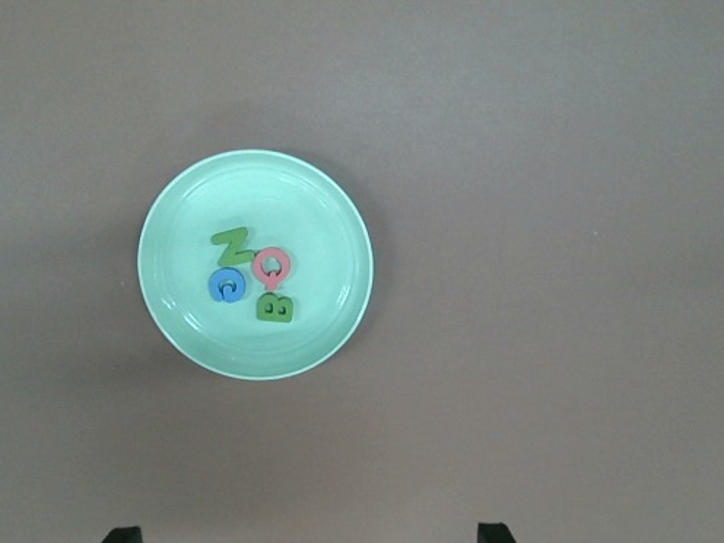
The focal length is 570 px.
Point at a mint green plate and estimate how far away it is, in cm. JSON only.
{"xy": [254, 337], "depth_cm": 51.9}
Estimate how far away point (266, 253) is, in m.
0.49
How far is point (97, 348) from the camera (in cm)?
52.0
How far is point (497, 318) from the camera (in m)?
0.53
